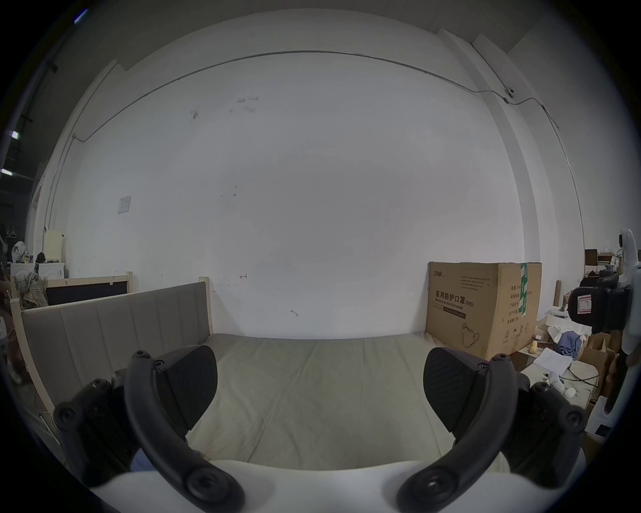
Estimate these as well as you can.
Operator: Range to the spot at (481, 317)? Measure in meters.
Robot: 0.675 m
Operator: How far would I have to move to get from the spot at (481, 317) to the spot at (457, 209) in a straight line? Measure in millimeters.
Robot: 904 mm
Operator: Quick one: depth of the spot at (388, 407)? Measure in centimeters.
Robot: 48.7 cm
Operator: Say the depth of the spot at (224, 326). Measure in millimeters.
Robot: 1152 mm
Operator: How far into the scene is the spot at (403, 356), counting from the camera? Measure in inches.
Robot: 33.5 in
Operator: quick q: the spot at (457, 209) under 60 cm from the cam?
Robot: No
